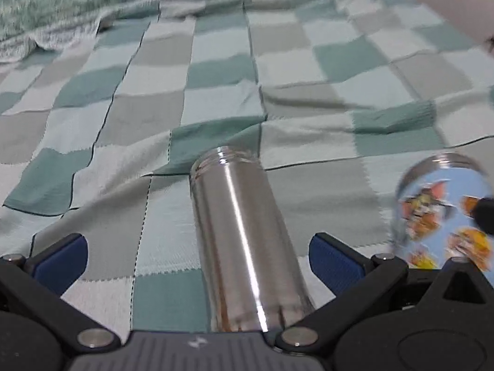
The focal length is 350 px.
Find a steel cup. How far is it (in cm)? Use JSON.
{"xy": [243, 240], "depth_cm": 20.1}
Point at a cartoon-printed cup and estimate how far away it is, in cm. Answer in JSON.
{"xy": [444, 212], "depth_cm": 16.3}
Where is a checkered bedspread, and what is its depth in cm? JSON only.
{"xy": [14, 137], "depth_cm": 43.8}
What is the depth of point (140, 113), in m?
0.43
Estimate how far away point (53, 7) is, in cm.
78.3
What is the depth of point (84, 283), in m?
0.25
